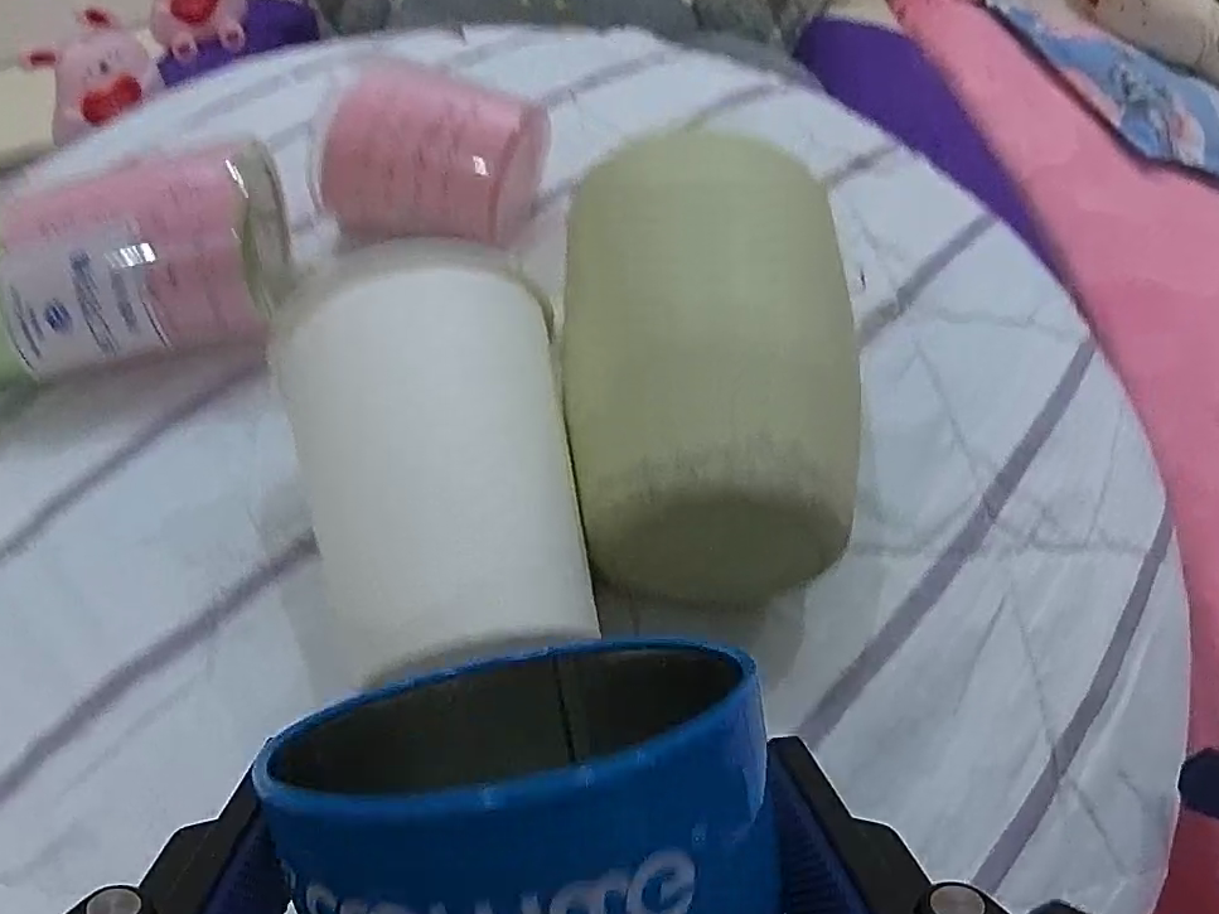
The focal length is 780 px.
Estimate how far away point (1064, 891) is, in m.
0.145
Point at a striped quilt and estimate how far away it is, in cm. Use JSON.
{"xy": [30, 625], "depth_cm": 19.0}
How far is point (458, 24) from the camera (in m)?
0.693
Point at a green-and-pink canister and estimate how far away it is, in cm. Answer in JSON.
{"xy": [150, 256], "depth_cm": 19.6}
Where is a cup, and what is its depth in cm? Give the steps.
Position in the image: (416, 376)
Edge pixels: (303, 480), (562, 424)
Span in the image = sqrt((562 - 303)**2 + (480 - 424)**2) = 265 px
True span ~ 5.6 cm
Depth = focal length * true span / span in the image = 780 * 5.6 / 265 = 16.5 cm
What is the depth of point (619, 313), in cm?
16.6
